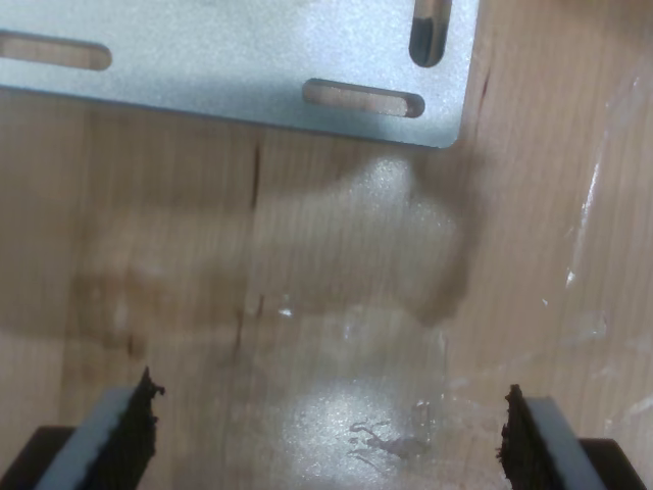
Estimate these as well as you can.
I need the actual distance from pixel (126, 352) to pixel (210, 68), not the on-screen one.

7.3cm

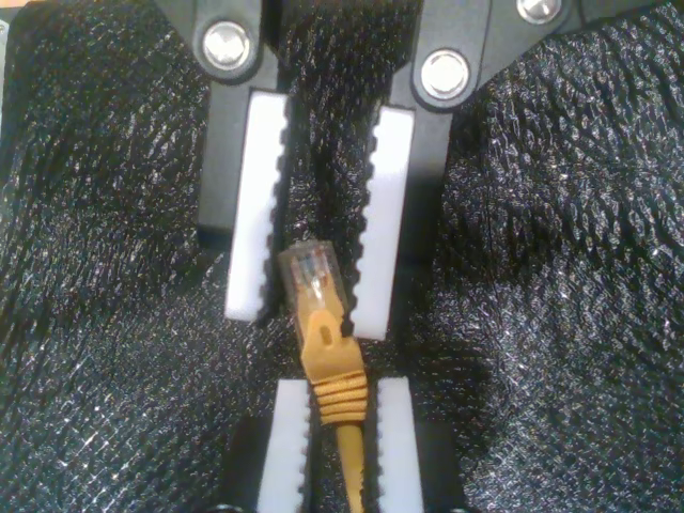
I need the actual distance from pixel (506, 270) to pixel (165, 92), not the on-screen one.

23.4cm

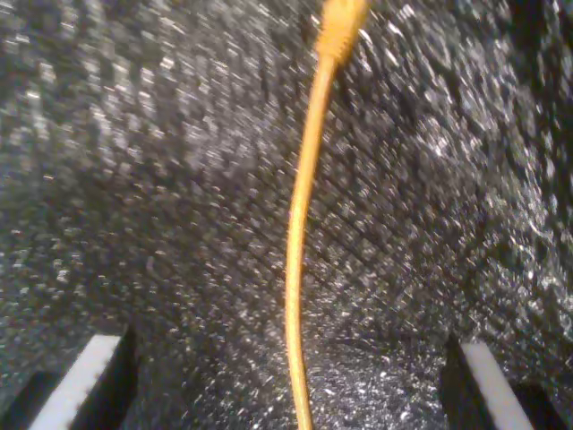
I need the actual distance from pixel (145, 340) to pixel (439, 71), not the on-screen one.

16.5cm

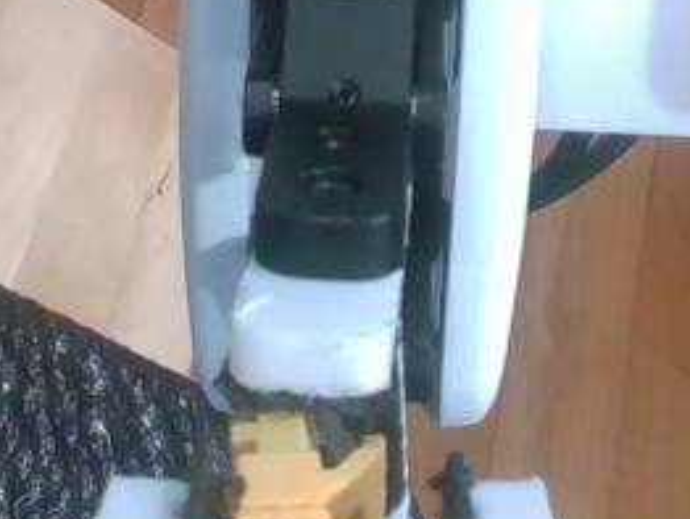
I need the actual distance from pixel (93, 30) to pixel (649, 507), not the on-screen one.

143.4cm

